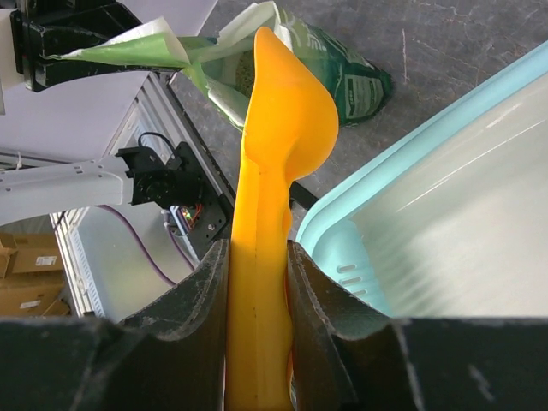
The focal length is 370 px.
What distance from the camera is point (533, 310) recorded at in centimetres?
35.2

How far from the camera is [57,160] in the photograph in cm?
84.7

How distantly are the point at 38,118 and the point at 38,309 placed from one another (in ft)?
8.797

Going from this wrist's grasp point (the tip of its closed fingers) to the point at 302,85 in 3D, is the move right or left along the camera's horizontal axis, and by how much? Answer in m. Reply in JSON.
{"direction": "right", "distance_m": 0.020}

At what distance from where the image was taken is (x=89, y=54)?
0.295 meters

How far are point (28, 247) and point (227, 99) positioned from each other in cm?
286.1

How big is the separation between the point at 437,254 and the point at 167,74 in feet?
2.061

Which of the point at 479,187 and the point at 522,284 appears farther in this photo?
the point at 479,187

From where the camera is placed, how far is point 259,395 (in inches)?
3.92

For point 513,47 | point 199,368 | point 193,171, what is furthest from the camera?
point 193,171

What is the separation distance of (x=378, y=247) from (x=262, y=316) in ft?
1.180

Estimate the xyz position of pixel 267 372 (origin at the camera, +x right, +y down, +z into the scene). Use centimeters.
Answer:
(-0.2, 4.8, 10.7)

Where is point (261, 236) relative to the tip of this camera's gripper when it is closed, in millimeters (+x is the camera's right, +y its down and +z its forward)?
(1, -6, -11)

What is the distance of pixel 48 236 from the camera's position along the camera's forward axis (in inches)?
108.46

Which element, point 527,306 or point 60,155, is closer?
point 527,306

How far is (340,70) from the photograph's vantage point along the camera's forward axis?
1.149 ft

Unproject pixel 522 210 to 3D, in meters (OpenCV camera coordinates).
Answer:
(0.242, 0.005, 0.362)

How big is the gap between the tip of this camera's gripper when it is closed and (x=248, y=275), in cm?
2.4

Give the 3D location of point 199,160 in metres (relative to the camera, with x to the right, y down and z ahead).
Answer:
(-0.136, -0.081, 0.666)

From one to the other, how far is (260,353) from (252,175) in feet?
0.252

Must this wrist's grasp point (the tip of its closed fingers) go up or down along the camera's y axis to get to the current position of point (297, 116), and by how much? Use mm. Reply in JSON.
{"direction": "up", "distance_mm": 61}

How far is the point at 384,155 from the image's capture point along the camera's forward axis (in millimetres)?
348

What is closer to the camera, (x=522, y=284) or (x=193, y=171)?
(x=522, y=284)

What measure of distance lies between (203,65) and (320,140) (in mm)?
182

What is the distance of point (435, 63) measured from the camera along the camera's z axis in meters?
0.426

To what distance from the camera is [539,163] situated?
1.167 feet

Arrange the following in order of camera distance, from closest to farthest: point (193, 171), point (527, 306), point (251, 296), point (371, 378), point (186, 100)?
point (371, 378)
point (251, 296)
point (527, 306)
point (193, 171)
point (186, 100)
